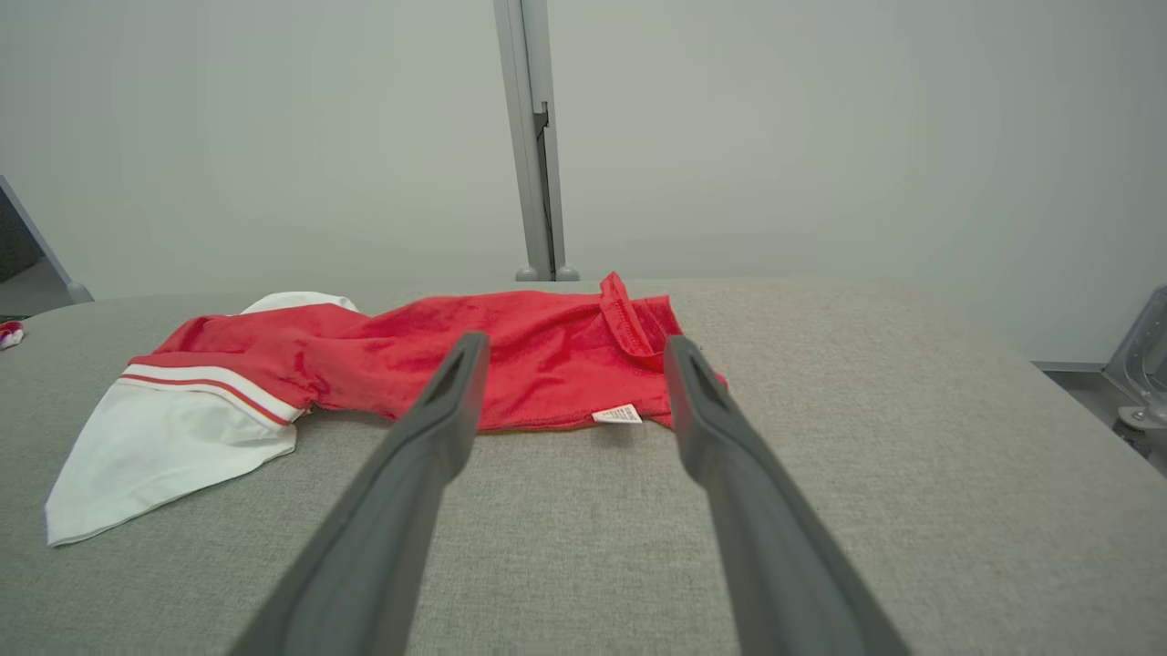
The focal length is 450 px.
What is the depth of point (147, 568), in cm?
21.4
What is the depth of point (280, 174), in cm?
71.4
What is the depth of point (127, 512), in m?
0.236
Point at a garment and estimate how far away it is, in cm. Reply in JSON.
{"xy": [253, 365], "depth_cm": 27.6}
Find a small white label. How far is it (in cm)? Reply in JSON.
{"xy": [622, 415], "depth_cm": 26.4}
